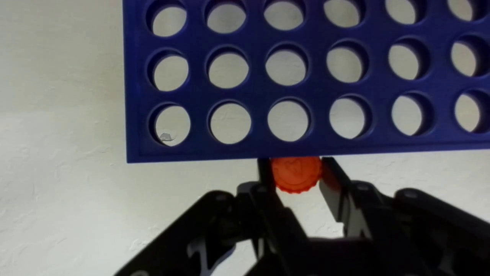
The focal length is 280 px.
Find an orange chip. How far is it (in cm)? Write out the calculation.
Location: (296, 176)
Edges: (296, 157), (297, 192)
Apparent size = sqrt((297 - 296)**2 + (192 - 157)**2) = 35 px
Real size ~ 2.0 cm
Depth = focal length * real size / apparent size = 280 * 2.0 / 35 = 16.0 cm
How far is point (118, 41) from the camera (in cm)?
28.9
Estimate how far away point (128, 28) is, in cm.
15.8
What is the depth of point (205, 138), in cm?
15.6
